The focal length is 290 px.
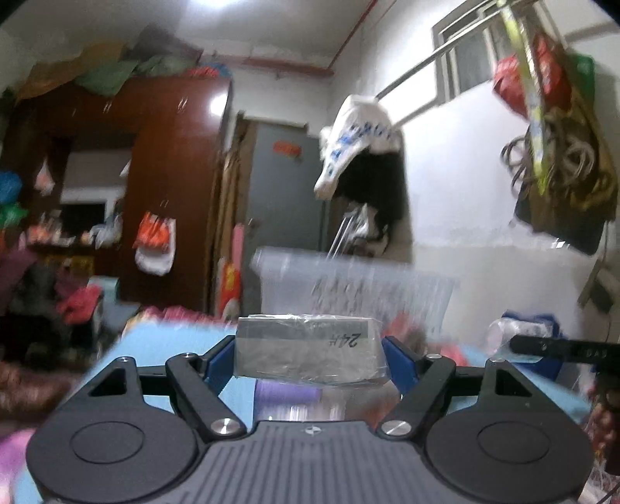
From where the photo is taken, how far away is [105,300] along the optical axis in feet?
6.457

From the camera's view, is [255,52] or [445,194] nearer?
[445,194]

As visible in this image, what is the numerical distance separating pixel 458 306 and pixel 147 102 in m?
2.797

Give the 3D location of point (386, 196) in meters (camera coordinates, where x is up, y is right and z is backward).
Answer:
(0.400, 0.387, -1.396)

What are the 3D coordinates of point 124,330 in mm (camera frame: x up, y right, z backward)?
(-233, -783, -1024)

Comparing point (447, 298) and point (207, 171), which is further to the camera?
point (207, 171)

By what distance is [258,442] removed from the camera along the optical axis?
2.21 inches

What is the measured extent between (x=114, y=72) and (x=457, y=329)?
334.9cm

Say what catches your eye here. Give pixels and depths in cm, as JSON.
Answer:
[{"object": "purple box", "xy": [287, 394], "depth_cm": 21.1}, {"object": "brown wardrobe", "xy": [171, 186], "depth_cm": 214.9}, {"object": "plastic-wrapped grey box", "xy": [308, 351], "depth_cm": 13.2}, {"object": "blue table", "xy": [163, 345], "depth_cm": 33.9}, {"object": "white perforated basket", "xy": [360, 285], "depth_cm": 32.7}]

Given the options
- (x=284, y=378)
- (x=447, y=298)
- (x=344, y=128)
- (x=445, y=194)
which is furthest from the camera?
(x=344, y=128)

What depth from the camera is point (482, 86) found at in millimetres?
846

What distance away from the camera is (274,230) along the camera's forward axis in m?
2.758

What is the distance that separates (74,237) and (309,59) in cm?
314.5

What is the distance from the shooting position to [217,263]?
2.553 meters

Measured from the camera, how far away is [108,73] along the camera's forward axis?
5.723 ft

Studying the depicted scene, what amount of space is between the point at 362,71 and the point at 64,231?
3.155 metres

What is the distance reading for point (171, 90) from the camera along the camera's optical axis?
1996 millimetres

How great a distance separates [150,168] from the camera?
6.806ft
